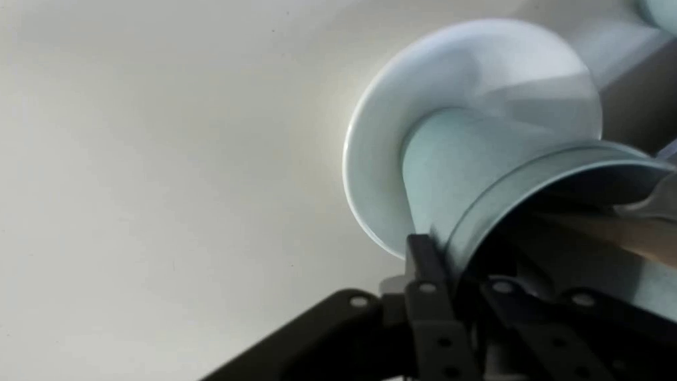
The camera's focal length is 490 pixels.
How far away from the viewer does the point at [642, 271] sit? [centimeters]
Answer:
16.8
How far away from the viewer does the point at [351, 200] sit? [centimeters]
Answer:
25.5
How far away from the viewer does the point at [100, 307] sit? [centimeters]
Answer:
30.4
